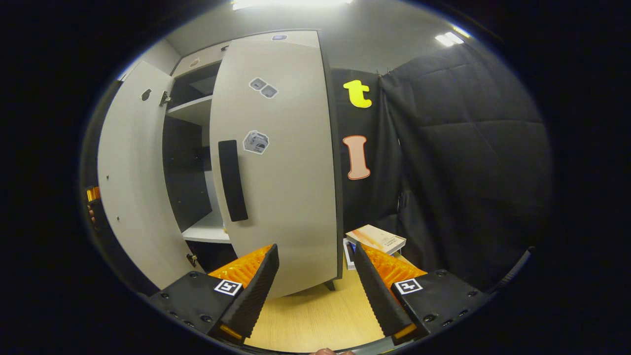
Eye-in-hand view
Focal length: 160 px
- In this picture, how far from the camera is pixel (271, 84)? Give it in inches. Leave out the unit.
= 9.8
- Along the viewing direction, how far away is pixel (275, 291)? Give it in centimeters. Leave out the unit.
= 30.4
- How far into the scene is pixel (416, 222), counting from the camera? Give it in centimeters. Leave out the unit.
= 86.3
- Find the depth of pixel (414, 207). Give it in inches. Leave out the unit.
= 35.0
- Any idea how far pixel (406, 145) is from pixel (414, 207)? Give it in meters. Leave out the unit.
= 0.473
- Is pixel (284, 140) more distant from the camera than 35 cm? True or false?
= False
